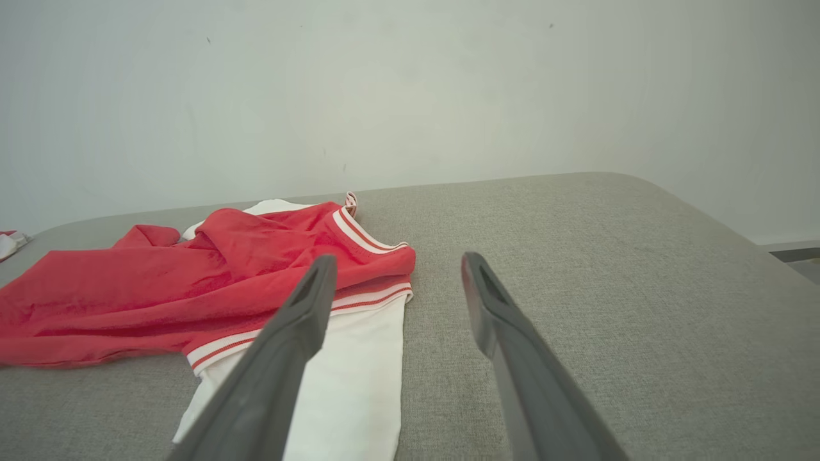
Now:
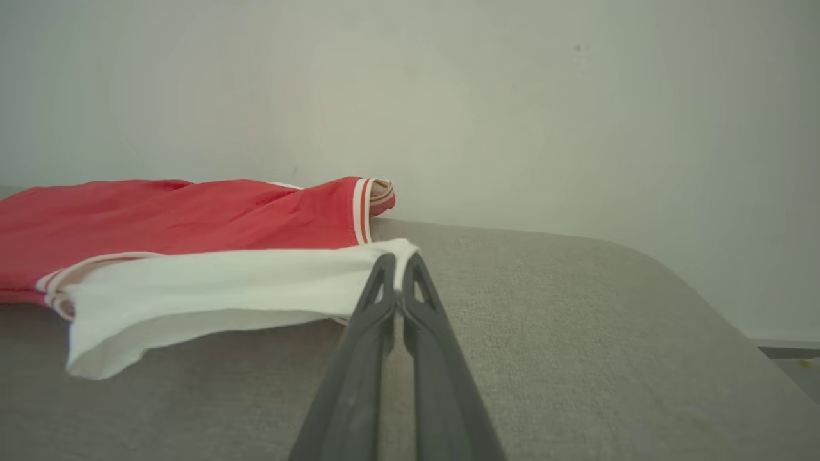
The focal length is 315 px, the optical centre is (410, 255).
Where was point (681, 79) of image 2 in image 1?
[642, 29]
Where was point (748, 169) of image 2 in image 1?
[720, 90]
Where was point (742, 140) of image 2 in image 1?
[708, 67]
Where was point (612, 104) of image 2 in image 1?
[587, 61]
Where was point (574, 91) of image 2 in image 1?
[555, 58]
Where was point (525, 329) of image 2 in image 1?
[533, 222]
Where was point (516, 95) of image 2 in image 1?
[508, 71]
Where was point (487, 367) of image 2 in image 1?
[510, 241]
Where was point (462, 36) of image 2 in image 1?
[458, 36]
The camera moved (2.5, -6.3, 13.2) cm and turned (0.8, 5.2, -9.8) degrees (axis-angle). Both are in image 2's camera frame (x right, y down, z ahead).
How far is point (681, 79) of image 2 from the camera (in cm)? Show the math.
Same point in image 1: (642, 29)
Lens distortion: too large to triangulate
Depth ≈ 42.3 cm
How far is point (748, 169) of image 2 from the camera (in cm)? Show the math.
Same point in image 1: (720, 90)
Lens distortion: too large to triangulate
Depth ≈ 47.8 cm
